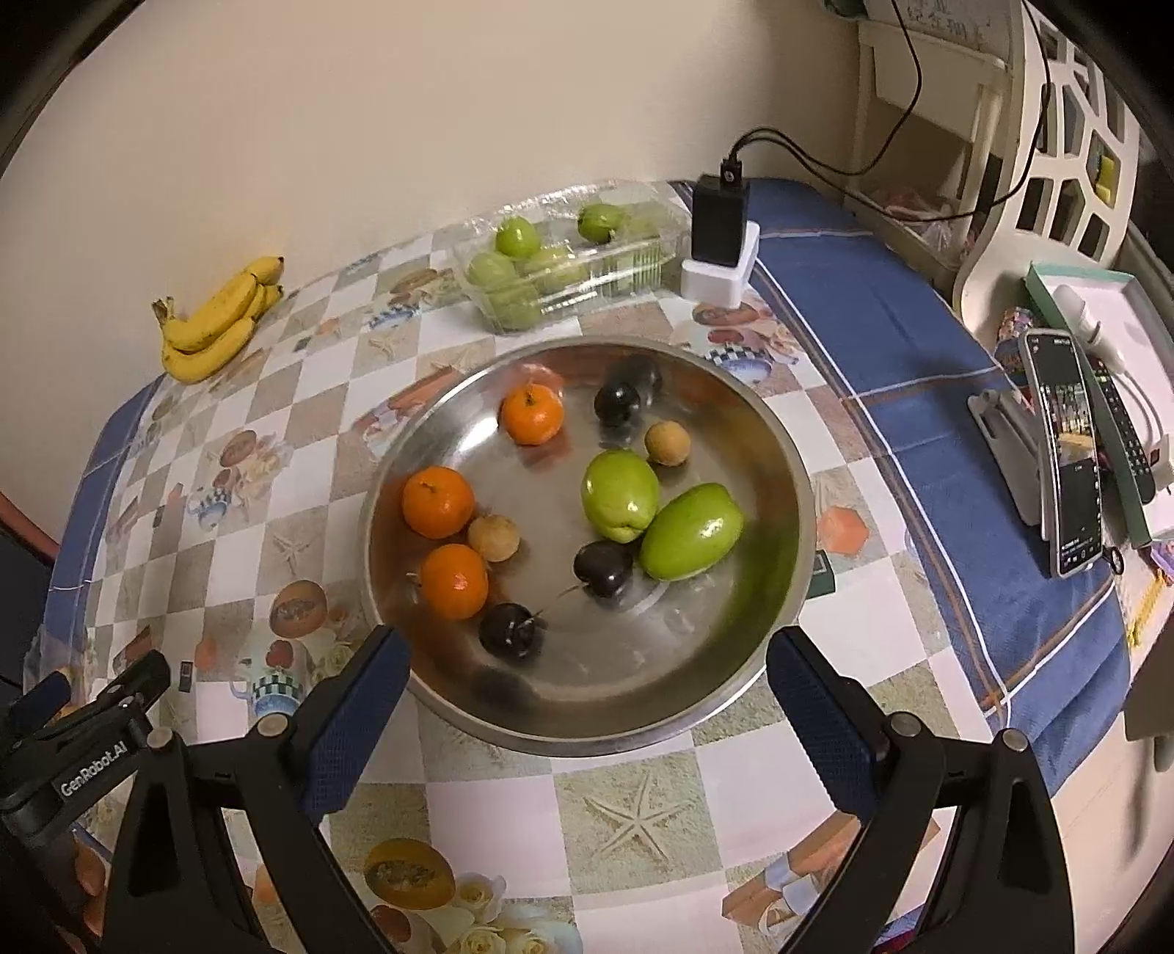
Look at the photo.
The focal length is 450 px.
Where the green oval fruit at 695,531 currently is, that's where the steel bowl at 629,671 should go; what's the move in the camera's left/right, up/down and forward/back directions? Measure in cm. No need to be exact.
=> right 3 centimeters, up 7 centimeters, back 0 centimeters
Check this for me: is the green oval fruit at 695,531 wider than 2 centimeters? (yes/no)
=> yes
